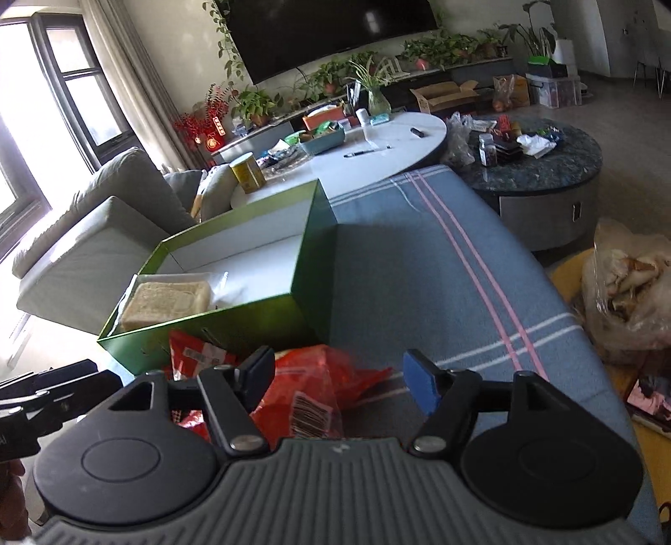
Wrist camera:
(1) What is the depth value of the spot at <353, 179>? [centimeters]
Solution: 74.9 cm
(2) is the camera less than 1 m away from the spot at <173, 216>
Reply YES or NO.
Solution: YES
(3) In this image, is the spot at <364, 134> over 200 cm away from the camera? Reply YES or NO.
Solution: NO
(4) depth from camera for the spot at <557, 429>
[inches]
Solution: 2.0 in
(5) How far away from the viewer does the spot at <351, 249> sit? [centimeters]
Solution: 34.7 cm
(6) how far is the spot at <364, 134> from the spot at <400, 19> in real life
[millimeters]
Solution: 1788 mm
